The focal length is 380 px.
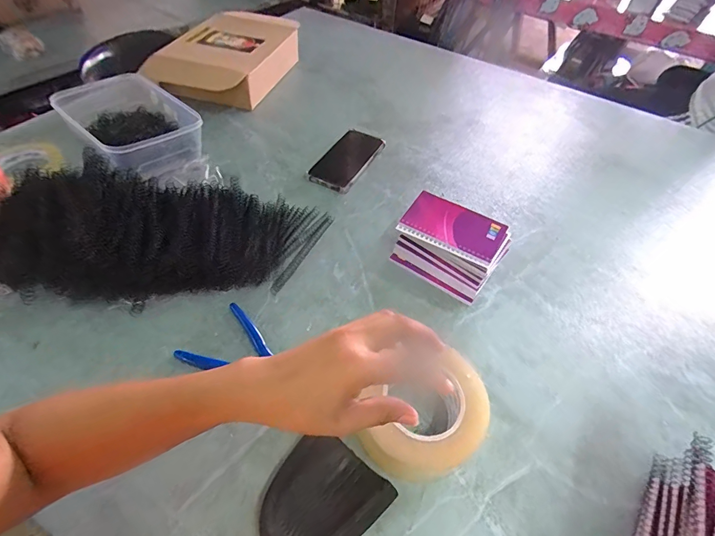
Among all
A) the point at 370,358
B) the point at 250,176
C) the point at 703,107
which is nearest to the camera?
the point at 370,358

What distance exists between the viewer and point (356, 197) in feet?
2.134

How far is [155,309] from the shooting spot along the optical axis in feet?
1.581

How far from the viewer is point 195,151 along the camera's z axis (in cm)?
66.6

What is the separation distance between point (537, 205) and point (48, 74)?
64.70 inches

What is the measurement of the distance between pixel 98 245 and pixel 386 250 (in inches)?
15.41

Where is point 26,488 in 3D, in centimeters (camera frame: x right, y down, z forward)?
(-23.5, 15.7, 26.8)

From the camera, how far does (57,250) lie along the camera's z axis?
1.667 feet

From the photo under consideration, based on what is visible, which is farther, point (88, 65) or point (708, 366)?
point (88, 65)

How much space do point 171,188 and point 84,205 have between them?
0.113 meters

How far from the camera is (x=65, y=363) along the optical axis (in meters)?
0.441

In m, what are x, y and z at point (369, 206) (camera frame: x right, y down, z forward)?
(0.020, -0.102, 0.638)

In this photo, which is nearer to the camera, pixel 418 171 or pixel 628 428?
pixel 628 428

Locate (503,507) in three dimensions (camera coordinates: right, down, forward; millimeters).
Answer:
(140, 230, 365)

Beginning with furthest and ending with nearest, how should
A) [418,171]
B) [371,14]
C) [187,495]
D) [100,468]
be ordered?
[371,14] > [418,171] > [187,495] > [100,468]

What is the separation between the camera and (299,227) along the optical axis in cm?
58.2

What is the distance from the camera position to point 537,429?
415 millimetres

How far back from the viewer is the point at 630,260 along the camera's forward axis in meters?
0.618

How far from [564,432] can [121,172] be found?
0.652 meters

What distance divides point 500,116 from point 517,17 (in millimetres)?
1420

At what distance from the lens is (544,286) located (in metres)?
0.554

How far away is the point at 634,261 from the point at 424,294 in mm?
367

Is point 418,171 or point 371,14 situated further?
point 371,14
